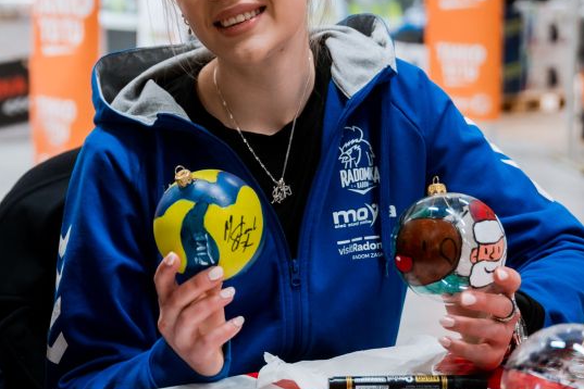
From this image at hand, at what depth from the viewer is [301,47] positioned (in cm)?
195

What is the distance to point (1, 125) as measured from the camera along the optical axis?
8858 millimetres

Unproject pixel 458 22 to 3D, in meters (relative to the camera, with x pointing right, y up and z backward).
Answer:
(0.97, 1.01, -7.41)

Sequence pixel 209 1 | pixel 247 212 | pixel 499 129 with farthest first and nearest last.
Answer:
1. pixel 499 129
2. pixel 209 1
3. pixel 247 212

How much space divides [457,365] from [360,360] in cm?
13

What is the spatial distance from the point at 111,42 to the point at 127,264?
8194 mm

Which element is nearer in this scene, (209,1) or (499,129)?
(209,1)

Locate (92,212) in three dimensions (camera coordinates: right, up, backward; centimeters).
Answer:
(-28, -3, -173)

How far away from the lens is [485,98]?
741 centimetres

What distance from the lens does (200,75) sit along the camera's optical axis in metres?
1.99

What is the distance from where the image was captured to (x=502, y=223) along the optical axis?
77.7 inches

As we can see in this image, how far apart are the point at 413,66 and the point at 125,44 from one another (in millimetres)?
7711

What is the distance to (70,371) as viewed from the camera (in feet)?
5.58

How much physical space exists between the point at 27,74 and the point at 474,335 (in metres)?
7.68

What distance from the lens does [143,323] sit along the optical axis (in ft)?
5.85

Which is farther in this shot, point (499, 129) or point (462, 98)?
point (499, 129)

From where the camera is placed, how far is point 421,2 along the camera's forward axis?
11197mm

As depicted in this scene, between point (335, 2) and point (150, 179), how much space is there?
9.08 meters

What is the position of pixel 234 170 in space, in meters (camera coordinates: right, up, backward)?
(-0.08, 0.04, -1.81)

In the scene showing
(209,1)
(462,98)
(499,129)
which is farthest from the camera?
(499,129)

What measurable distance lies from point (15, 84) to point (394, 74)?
7284mm

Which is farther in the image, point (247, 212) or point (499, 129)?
point (499, 129)

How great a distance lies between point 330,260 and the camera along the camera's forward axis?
183cm
